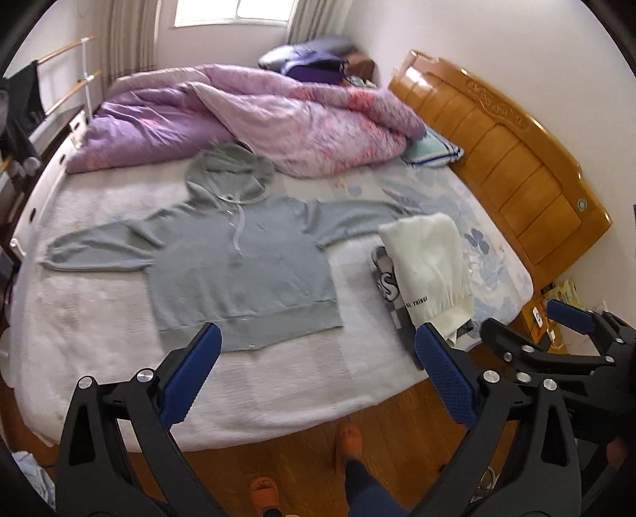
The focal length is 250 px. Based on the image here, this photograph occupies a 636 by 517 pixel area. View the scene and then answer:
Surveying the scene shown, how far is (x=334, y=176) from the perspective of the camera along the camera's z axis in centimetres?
86.0

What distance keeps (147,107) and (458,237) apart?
1.284 meters

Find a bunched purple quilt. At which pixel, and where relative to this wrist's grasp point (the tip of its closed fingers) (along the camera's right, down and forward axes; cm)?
(254, 119), offset (-22.1, -52.4, 60.8)

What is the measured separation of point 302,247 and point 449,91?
1.446 meters

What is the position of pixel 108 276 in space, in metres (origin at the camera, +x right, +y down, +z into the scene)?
(-0.511, 0.046, 0.430)

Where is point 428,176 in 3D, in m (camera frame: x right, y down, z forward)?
(0.557, -0.405, 1.081)

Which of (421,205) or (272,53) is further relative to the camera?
(272,53)

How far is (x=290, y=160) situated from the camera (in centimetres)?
78.5

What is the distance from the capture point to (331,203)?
29.91 inches

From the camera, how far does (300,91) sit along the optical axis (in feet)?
3.007

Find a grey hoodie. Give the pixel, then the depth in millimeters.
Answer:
(242, 259), 566 millimeters

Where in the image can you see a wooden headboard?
(508, 158)

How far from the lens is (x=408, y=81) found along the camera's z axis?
1368 millimetres

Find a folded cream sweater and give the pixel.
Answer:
(429, 271)

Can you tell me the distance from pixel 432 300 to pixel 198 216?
64.0 cm

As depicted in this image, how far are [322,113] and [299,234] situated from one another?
0.563 metres

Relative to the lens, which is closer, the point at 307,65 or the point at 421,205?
the point at 421,205

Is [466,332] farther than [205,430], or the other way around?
[466,332]

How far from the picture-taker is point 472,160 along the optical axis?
1081mm

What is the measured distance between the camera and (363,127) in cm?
87.7

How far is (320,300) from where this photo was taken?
0.558 m
